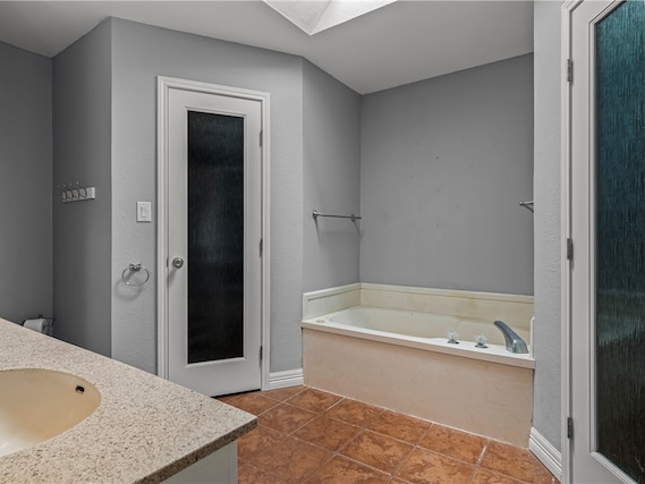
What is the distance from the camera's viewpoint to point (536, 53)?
1.97 m

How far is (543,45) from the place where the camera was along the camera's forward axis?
1.90 meters

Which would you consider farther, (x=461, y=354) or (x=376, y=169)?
(x=376, y=169)

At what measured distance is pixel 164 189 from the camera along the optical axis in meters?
2.49

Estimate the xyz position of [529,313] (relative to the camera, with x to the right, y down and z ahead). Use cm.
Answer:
(147, 51, 284)

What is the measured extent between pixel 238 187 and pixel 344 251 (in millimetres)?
1153

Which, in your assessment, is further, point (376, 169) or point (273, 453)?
point (376, 169)

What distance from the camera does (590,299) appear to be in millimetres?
1563

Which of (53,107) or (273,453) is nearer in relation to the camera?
(273,453)

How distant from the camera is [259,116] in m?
2.75

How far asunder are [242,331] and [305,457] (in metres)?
1.02

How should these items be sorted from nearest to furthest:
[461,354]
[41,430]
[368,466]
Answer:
1. [41,430]
2. [368,466]
3. [461,354]

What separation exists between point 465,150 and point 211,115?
6.35 feet

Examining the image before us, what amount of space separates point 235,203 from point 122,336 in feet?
3.55

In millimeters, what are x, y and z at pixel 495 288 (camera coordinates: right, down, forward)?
(1302, 349, 3006)

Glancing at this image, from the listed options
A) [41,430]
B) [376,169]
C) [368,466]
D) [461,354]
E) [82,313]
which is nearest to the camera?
[41,430]

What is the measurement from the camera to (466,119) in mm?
3136

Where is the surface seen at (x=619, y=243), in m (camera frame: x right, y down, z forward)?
(1.05, 0.00, 1.42)

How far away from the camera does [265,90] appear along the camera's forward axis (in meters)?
2.78

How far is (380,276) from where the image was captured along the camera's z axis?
3589mm

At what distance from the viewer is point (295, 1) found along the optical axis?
2.28m

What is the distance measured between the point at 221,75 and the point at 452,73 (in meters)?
1.81

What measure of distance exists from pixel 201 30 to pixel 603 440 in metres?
2.95
